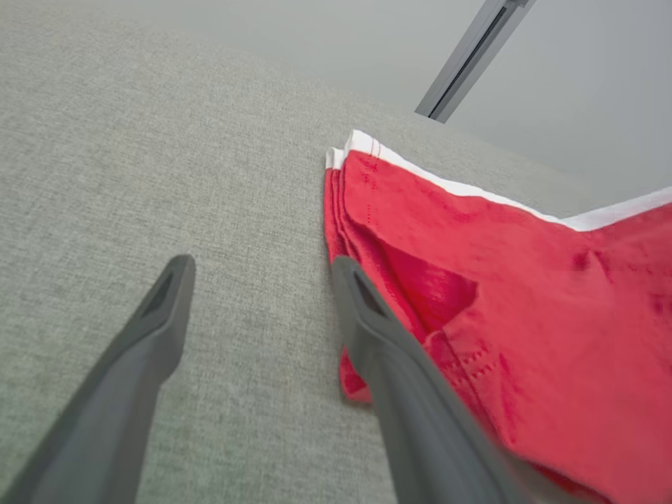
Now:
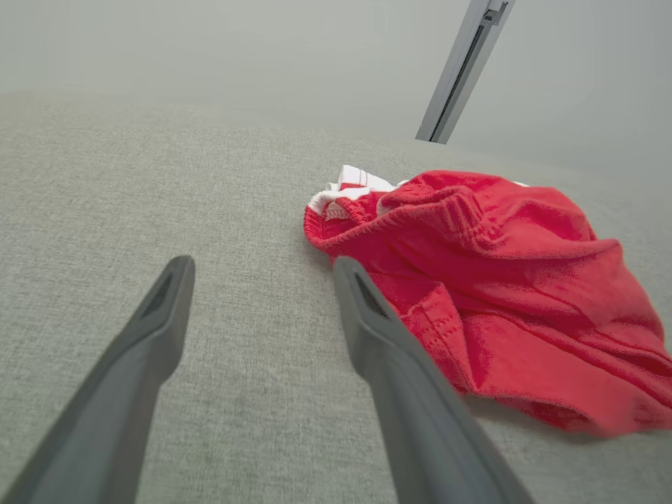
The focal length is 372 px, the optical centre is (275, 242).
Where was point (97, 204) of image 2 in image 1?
[27, 124]
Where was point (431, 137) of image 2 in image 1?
[431, 113]
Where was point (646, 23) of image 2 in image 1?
[669, 38]
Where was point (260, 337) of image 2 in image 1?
[223, 340]
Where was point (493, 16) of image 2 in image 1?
out of view
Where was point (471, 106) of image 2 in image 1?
[476, 91]
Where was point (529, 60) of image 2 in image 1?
[546, 53]
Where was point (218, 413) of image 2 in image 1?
[152, 447]
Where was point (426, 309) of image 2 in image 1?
[450, 338]
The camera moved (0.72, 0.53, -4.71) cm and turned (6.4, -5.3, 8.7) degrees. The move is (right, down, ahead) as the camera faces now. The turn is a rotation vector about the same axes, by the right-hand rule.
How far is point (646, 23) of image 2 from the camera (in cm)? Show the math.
In image 1: (669, 38)
Lens distortion: too large to triangulate
Estimated depth ~ 56.2 cm
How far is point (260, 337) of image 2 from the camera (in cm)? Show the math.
In image 1: (223, 340)
Lens distortion: small
Without the rotation = (223, 340) rotated by (-6.4, 5.3, -8.7) degrees = (275, 389)
Parallax in y = 389 - 337 = 52 px
Pixels from centre = 389 - 242 = 147 px
Depth = (focal length * move down - pixels from centre * move ahead) / parallax = (372 * 0.53 - 147 * (-4.71)) / 52 = (197.16 - (-692.37)) / 52 = 889.53 / 52 = 17.1 cm
